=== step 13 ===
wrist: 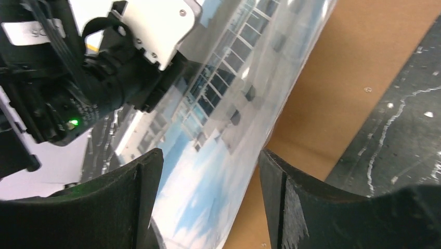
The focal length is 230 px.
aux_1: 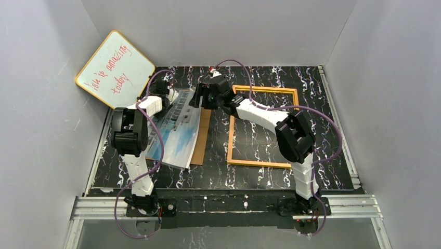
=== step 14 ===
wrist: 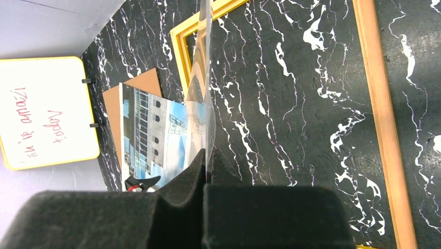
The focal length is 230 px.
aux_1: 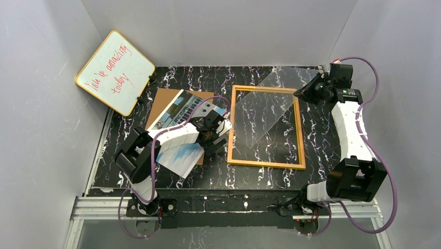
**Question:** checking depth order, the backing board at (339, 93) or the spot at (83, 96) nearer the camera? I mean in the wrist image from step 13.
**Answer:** spot at (83, 96)

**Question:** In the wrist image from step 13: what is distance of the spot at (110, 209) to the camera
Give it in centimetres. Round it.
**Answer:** 8

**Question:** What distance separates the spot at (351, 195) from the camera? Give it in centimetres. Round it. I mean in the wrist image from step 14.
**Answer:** 32

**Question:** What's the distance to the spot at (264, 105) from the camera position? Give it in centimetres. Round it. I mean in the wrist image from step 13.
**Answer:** 26

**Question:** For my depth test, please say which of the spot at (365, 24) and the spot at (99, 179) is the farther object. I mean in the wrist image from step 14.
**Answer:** spot at (99, 179)

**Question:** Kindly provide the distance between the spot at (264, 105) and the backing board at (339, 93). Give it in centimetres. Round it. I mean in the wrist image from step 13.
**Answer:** 8

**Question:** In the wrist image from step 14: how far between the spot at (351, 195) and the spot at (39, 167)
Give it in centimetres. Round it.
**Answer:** 94

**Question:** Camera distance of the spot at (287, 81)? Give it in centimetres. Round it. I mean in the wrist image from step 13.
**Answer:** 25

